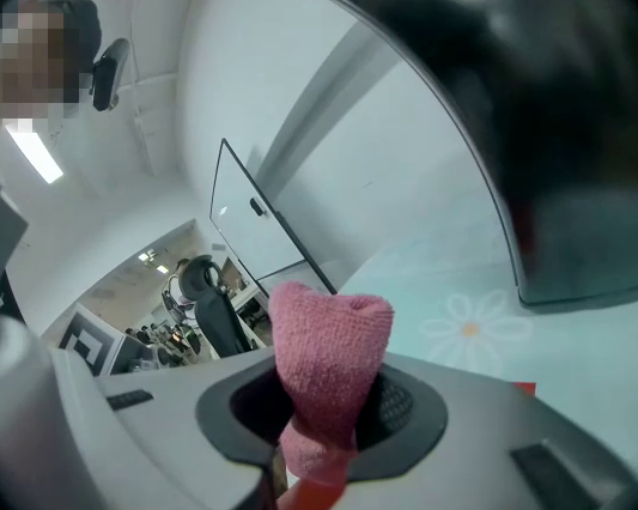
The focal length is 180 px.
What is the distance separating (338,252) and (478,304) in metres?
1.058

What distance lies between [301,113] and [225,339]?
3.432ft

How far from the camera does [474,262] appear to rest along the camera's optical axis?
274 mm

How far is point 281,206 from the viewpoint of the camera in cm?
136.5

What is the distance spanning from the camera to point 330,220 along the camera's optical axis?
1.133m

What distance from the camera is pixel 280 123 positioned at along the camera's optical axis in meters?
0.765

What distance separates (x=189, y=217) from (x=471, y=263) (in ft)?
10.177

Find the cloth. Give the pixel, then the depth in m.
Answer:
[328, 359], 0.058 m

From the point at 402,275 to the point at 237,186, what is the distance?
3.501ft

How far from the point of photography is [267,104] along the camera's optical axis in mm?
739

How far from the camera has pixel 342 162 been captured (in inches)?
33.18

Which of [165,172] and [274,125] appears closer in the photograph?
[274,125]

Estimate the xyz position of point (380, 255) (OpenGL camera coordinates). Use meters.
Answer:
(0.214, -0.002, -0.613)

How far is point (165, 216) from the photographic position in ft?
7.042

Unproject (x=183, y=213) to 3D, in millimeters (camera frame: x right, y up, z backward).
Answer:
(-2025, 617, -2315)

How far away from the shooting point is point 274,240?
3.634 feet

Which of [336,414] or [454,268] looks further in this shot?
[454,268]

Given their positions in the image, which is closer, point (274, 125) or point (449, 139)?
point (449, 139)
